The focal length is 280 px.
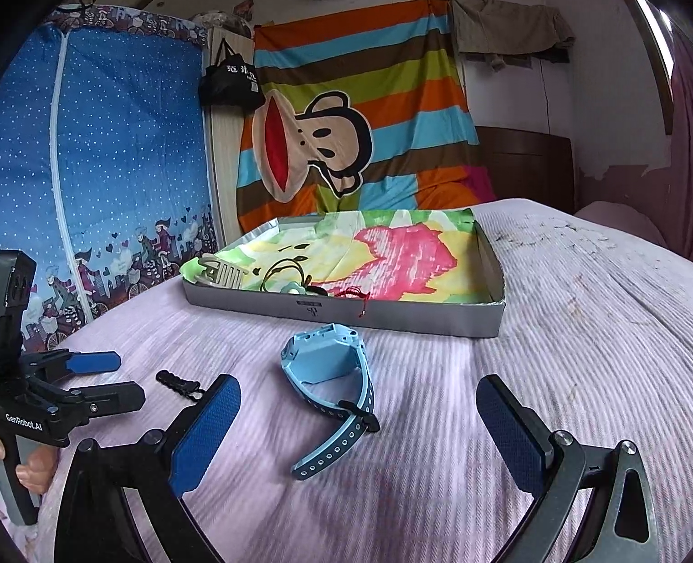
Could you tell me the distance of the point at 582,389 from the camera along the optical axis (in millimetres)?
112

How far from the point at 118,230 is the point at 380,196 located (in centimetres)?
111.3

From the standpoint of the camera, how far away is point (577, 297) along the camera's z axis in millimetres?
196

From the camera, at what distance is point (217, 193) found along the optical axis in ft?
4.21

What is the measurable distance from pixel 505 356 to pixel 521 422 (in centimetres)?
11.9

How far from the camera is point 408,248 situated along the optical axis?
15.09 inches

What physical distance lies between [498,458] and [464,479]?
21 mm

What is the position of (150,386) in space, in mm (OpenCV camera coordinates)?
(-163, 83, 177)

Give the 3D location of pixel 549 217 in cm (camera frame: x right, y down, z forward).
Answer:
(33.6, -11.3, 37.0)

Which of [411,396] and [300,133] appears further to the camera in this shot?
[300,133]

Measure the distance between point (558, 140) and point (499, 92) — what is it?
0.46 metres

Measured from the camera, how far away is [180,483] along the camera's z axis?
52 millimetres

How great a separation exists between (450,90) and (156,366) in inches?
67.49

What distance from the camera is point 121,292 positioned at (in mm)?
729

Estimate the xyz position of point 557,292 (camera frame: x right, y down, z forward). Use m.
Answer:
(0.202, 0.008, 0.213)

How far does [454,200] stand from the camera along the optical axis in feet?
3.74

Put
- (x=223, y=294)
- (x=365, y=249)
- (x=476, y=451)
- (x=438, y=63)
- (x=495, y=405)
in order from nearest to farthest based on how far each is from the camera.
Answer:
(x=495, y=405) < (x=476, y=451) < (x=223, y=294) < (x=365, y=249) < (x=438, y=63)

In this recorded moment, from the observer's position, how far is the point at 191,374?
196 millimetres

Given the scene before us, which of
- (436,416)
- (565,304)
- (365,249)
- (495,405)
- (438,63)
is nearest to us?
(495,405)

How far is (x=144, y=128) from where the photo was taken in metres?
0.73

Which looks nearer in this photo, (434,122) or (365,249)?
(365,249)

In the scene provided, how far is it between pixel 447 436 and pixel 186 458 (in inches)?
4.87

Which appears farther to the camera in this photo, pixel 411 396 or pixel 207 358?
pixel 207 358
